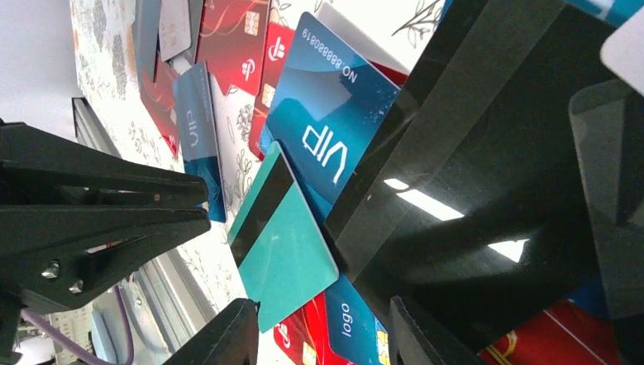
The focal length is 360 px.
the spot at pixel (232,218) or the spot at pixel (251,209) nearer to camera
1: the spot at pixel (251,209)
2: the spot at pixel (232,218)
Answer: 1
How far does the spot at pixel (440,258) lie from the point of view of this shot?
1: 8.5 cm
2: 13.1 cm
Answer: 1
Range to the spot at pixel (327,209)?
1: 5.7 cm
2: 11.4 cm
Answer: 2
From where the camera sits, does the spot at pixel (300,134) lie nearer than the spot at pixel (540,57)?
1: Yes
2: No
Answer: 2
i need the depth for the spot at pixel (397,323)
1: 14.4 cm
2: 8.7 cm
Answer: 2
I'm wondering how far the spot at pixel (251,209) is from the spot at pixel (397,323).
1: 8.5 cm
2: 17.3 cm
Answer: 1
